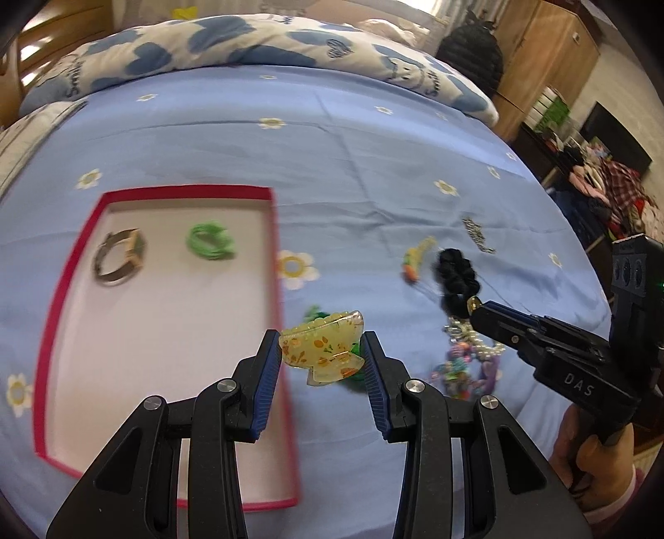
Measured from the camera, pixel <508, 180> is 0.56m away.
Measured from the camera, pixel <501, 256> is 0.34m away.
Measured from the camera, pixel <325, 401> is 0.18m away.
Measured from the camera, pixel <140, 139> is 0.31m away.
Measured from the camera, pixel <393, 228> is 0.31m away.
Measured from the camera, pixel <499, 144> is 0.75m away.
